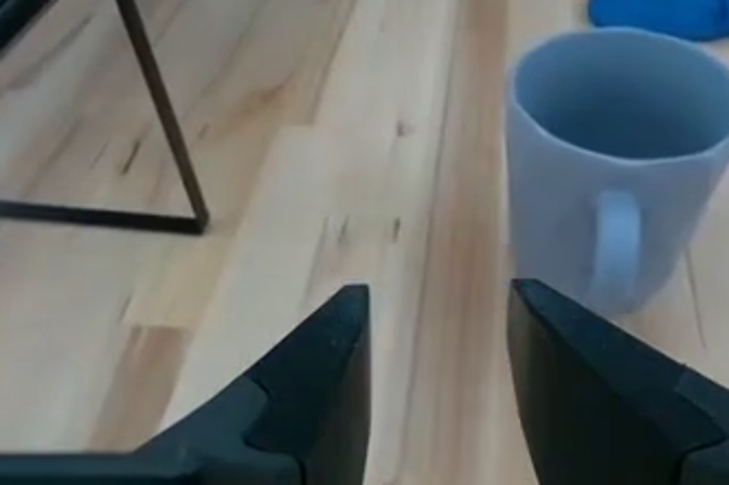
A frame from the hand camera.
Measuring in pixels up from the bottom edge of the photo, is the light blue mug at a lesser height than the handle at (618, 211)? Format: JSON
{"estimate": "no"}

Would a gripper nudging the handle straight to the image's closest side edge push it right or left? Format: JSON
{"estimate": "right"}

Laying a cloth over one half of the frame, right or left, which half leaves the handle uncovered? Format: JSON
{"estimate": "left"}

Panning which way, right or left, would carry the light blue mug out of view before it ever reaches the centre? Format: JSON
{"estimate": "left"}

